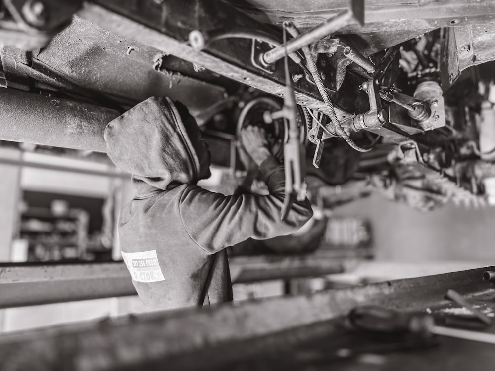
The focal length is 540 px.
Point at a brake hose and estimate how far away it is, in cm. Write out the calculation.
Pixel: (324, 91)
Opposite edges: (287, 22), (360, 151)
Span in pixels = sqrt((360 - 287)^2 + (151 - 22)^2) = 148 px
Physical span ≈ 39.0 cm
Depth = focal length * physical span / span in pixels = 540 * 39.0 / 148 = 142.3 cm
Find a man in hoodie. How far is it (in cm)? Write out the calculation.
Pixel: (187, 210)
Opposite edges: (152, 99), (219, 302)
Span in pixels = sqrt((219 - 152)^2 + (302 - 99)^2) = 214 px
Physical span ≈ 63.0 cm
Depth = focal length * physical span / span in pixels = 540 * 63.0 / 214 = 159.0 cm
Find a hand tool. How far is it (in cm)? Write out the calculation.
Pixel: (467, 305)
Opposite edges: (447, 291), (491, 323)
Span in pixels = sqrt((491 - 447)^2 + (323 - 291)^2) = 54 px
Physical span ≈ 13.3 cm
Depth = focal length * physical span / span in pixels = 540 * 13.3 / 54 = 133.0 cm
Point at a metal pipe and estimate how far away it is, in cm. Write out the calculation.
Pixel: (309, 37)
Opposite edges: (263, 61), (353, 13)
Span in pixels = sqrt((353 - 263)^2 + (61 - 13)^2) = 102 px
Physical span ≈ 23.4 cm
Depth = focal length * physical span / span in pixels = 540 * 23.4 / 102 = 123.9 cm
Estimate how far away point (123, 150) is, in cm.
160.6
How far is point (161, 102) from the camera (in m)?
1.60
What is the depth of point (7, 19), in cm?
104.1
